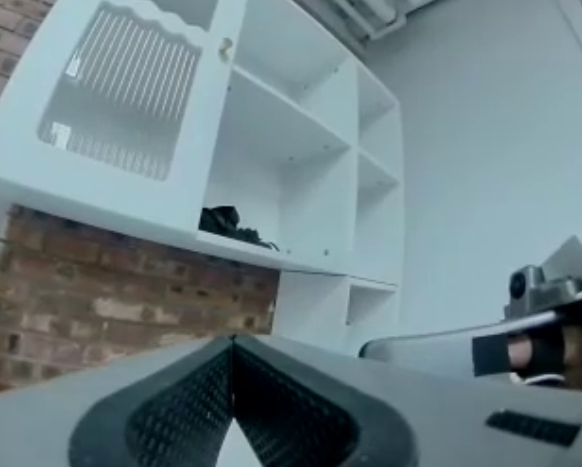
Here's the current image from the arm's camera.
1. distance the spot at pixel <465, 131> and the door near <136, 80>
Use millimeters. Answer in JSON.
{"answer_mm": 1304}
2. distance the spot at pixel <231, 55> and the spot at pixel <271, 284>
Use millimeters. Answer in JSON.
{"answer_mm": 692}
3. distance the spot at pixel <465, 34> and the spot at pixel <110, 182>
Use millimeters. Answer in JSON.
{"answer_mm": 1680}
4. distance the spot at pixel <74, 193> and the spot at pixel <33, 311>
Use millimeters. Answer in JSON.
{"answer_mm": 398}
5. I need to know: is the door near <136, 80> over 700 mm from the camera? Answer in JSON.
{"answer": false}
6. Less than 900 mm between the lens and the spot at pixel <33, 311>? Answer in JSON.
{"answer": true}
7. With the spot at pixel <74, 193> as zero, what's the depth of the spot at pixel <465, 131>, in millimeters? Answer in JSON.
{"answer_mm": 879}
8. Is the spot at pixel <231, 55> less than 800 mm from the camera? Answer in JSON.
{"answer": true}
